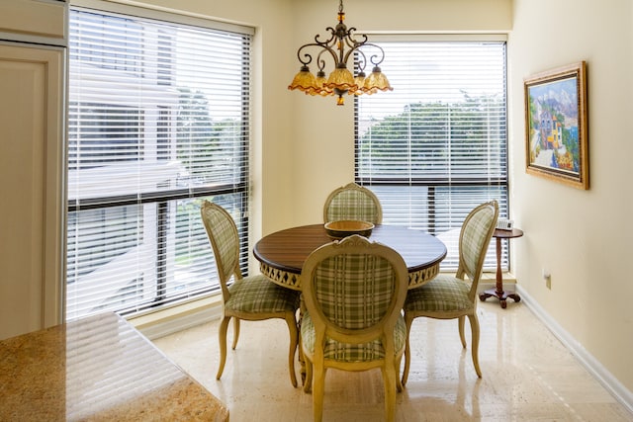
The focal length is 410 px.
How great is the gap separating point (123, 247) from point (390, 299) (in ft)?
6.98

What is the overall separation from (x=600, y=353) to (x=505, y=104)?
2.38 meters

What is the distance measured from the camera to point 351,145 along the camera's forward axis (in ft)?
12.7

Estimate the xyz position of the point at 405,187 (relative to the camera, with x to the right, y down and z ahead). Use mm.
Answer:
(866, -232, 4000)

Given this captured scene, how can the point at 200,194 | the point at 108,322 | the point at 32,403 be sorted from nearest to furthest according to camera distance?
the point at 32,403 < the point at 108,322 < the point at 200,194

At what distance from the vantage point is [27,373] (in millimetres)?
847

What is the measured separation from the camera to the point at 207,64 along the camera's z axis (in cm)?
336

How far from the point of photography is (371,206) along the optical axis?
3336 mm

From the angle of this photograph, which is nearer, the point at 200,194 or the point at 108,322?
the point at 108,322

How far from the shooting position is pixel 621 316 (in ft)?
7.42

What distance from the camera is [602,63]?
7.84 ft

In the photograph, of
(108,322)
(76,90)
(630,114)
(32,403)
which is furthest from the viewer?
(76,90)

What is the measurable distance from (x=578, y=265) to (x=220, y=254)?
7.66ft

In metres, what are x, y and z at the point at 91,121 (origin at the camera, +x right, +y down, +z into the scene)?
(-1.52, -0.61, 2.76)

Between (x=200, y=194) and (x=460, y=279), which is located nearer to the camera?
(x=460, y=279)

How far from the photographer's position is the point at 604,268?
242cm

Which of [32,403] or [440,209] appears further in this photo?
[440,209]

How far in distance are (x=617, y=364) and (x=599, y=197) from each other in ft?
3.13

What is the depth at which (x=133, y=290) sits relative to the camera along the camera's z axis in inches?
121

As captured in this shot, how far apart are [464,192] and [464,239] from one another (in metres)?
1.49

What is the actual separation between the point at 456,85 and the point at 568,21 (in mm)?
1217

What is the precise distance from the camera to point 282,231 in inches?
115

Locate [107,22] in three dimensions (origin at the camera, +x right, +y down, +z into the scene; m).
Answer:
(-1.44, -1.30, 2.82)
